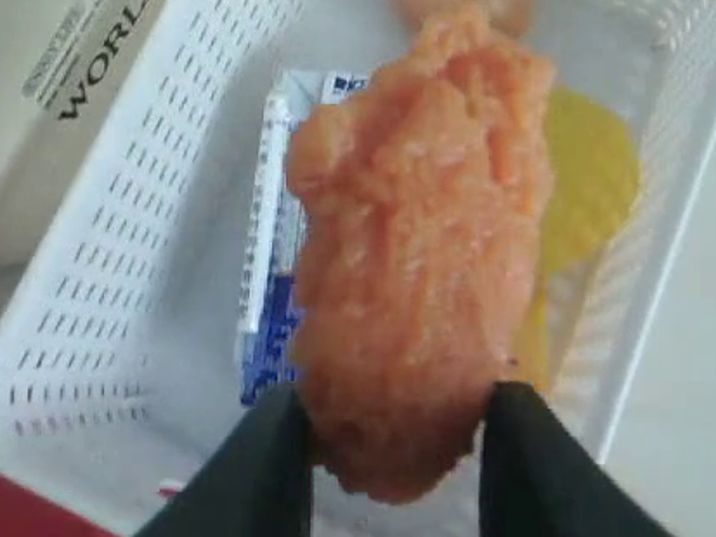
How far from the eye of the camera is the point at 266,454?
0.314 ft

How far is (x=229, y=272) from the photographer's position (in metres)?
0.299

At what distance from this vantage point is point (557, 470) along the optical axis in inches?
3.65

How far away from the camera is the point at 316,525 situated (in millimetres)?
265

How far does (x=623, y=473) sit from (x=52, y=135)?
0.203 meters

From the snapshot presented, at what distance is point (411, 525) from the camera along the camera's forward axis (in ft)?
0.913

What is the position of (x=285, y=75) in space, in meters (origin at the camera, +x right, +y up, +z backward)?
(-0.023, 0.060, -0.262)

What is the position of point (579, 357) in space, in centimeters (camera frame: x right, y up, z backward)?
(6.5, -2.6, -25.1)

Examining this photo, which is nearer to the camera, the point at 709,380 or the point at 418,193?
the point at 418,193

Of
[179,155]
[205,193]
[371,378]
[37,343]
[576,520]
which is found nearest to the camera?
[576,520]

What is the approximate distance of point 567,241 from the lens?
0.240m

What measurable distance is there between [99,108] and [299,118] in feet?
0.207

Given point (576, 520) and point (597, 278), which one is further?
point (597, 278)

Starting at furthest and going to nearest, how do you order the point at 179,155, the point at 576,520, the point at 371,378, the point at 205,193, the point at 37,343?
the point at 205,193, the point at 179,155, the point at 37,343, the point at 371,378, the point at 576,520

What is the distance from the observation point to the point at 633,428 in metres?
0.277

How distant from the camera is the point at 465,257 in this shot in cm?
10.7

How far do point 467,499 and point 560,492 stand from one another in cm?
19.8

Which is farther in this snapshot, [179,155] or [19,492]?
[19,492]

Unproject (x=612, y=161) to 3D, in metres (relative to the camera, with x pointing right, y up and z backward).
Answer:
(0.074, 0.031, -0.245)

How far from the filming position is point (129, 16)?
257mm

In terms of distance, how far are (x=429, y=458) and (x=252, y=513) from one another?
0.030 m

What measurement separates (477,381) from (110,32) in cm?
18.9

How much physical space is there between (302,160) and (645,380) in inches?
7.89
